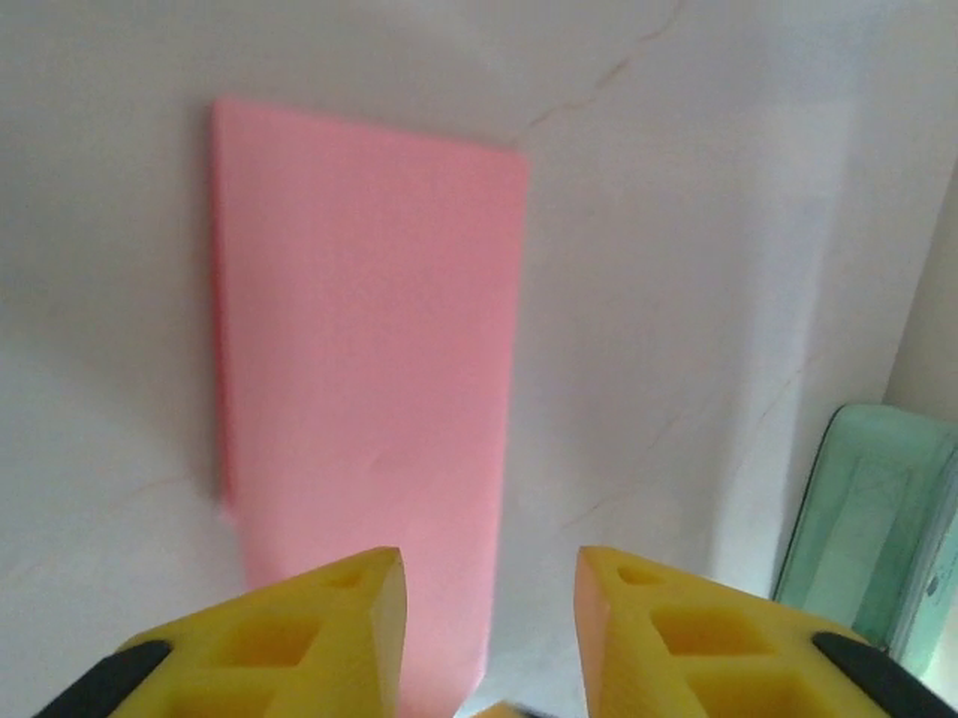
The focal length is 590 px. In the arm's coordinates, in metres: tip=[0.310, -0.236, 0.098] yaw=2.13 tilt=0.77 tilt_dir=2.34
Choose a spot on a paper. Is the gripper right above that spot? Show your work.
Paper: pixel (367, 374)
Spot straight below the gripper: (268, 427)
Gap right in the picture ≈ 0.029 m
Gap up in the picture ≈ 0.008 m
Picture right, in the arm's axes = (cos(yaw), sin(yaw)) = (cos(2.13), sin(2.13)) = (-0.531, 0.848)
Picture up, in the arm's axes = (-sin(yaw), cos(yaw)) = (-0.848, -0.531)
Move = gap right × picture right + gap up × picture up = 0.029 × (-0.531, 0.848) + 0.008 × (-0.848, -0.531) = (-0.022, 0.020) m
New position = tip + move = (0.310, -0.236) + (-0.022, 0.020) = (0.288, -0.216) m
Length of the move = √((-0.022)² + 0.020²) = 0.030 m
Lined up (within 0.02 m)? 0.030 ≥ 0.02, so no
